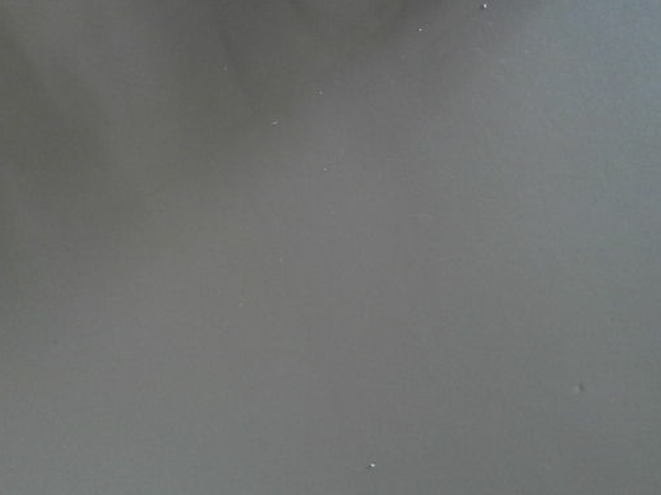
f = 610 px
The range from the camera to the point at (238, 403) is 35.4 cm.
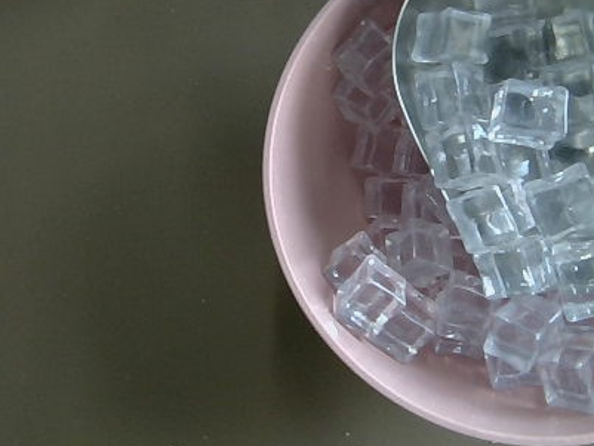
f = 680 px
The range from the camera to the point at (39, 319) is 36.1 cm.
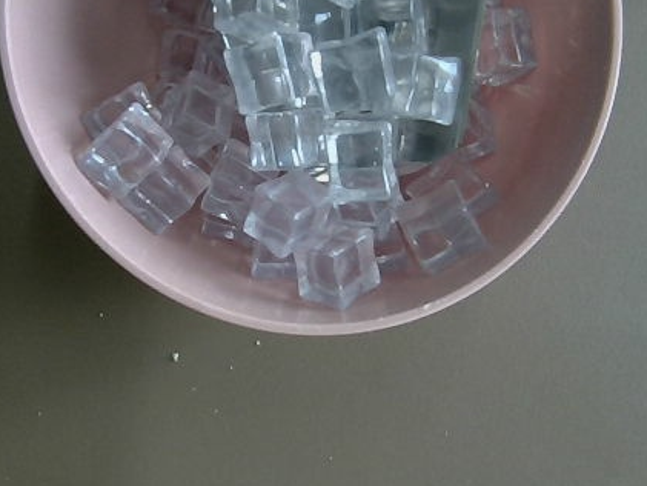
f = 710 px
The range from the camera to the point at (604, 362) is 34.4 cm.
